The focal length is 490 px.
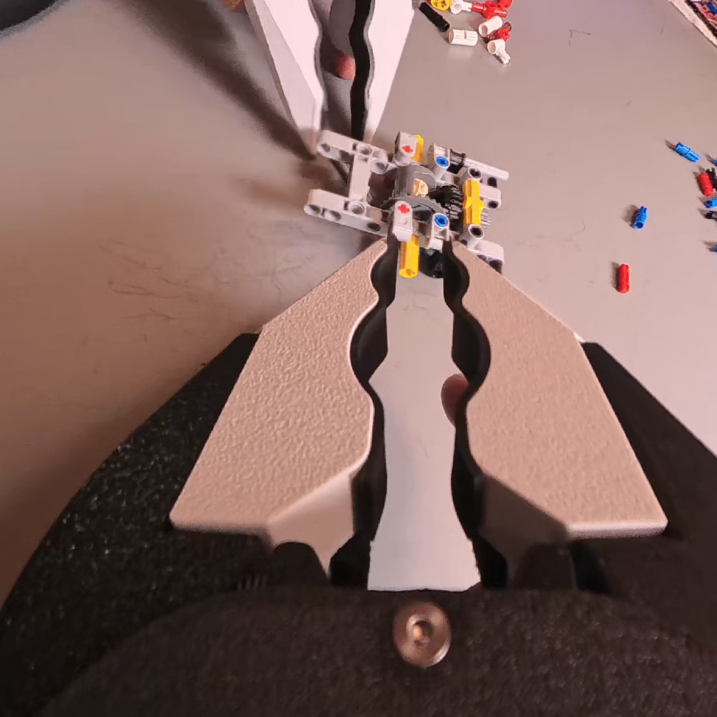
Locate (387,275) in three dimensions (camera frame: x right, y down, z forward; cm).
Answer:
(0.8, -2.2, 12.0)

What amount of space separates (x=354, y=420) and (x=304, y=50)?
0.17 meters

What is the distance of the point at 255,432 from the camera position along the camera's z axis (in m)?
0.08

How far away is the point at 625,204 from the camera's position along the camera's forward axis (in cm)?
24.1

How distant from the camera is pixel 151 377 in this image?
176mm

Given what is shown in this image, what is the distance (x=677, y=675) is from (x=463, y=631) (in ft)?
0.07

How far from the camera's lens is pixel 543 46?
0.918 feet

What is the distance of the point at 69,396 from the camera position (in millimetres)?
170

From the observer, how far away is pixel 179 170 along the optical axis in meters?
0.20

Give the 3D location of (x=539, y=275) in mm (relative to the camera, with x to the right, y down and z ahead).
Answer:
(84, -40, 215)

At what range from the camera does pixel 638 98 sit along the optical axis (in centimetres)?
27.7

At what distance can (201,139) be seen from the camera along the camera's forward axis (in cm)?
21.3

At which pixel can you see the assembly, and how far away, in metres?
(409, 197), 0.186 metres
